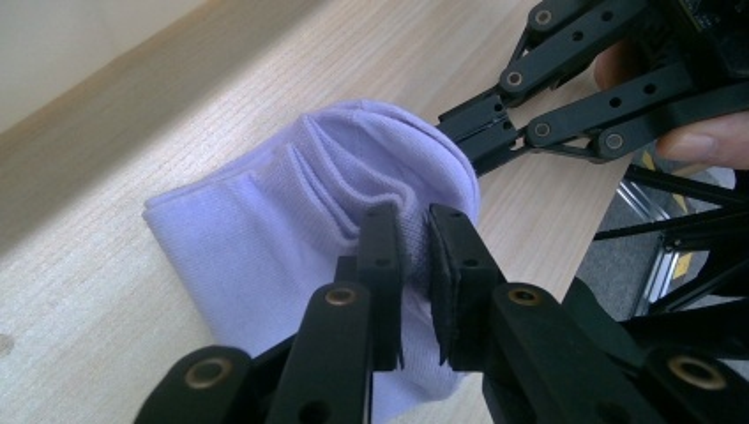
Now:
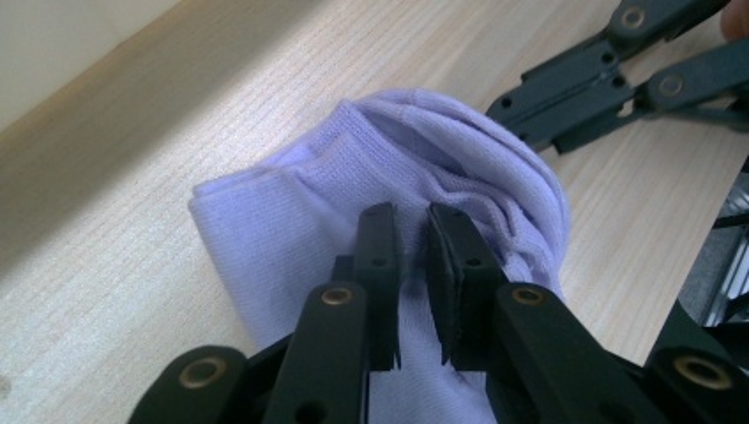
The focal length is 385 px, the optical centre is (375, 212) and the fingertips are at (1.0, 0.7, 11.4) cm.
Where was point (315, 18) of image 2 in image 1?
[282, 43]
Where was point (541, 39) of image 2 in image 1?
[467, 69]
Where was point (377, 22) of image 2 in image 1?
[333, 48]
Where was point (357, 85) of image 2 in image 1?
[317, 99]
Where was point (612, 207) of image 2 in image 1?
[515, 217]
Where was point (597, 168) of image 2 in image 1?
[501, 189]
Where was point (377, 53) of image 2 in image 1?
[333, 74]
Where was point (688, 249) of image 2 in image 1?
[578, 248]
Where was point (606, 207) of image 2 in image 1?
[510, 217]
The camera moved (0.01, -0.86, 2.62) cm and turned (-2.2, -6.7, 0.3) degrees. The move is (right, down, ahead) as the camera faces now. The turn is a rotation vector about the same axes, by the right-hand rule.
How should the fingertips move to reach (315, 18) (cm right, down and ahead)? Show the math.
In image 1: (282, 43)
Lens distortion: small
With the camera's turn undone = (282, 43) rotated by (2.2, 6.7, -0.3) degrees = (326, 29)
Disparity in x = 326 - 315 = 11 px
Pixels from centre = 326 - 375 = -49 px
Depth = (focal length · move right - pixels from centre · move ahead) / disparity = (385 · 0.01 - (-49) · 2.62) / 11 = (3.85 - (-128.38)) / 11 = 132.23 / 11 = 12.0 cm
Right of the camera = (x - centre x) · depth / focal length = (315 - 375) · 12.0 / 385 = -1.9 cm
Down from the camera = (y - centre y) · depth / focal length = (18 - 212) · 12.0 / 385 = -6.0 cm
Offset = (right, down, depth) - fingertips = (-1.9, -6.0, 12.0) - (1.0, 0.7, 11.4) = (-2.9, -6.7, 0.6) cm
Would the fingertips close on that exact spot? no
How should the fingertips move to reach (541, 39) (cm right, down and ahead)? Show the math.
In image 1: (467, 69)
Lens distortion: small
With the camera's turn undone = (467, 69) rotated by (2.2, 6.7, -0.3) degrees = (517, 46)
Disparity in x = 517 - 541 = -24 px
Pixels from centre = 517 - 375 = 142 px
Depth = (focal length · move right - pixels from centre · move ahead) / disparity = (385 · 0.01 - 142 · 2.62) / (-24) = (3.85 - 372.04) / (-24) = -368.19 / (-24) = 15.3 cm
Right of the camera = (x - centre x) · depth / focal length = (541 - 375) · 15.3 / 385 = 6.6 cm
Down from the camera = (y - centre y) · depth / focal length = (39 - 212) · 15.3 / 385 = -6.9 cm
Offset = (right, down, depth) - fingertips = (6.6, -6.9, 15.3) - (1.0, 0.7, 11.4) = (5.6, -7.6, 3.9) cm
Would the fingertips close on that exact spot? no
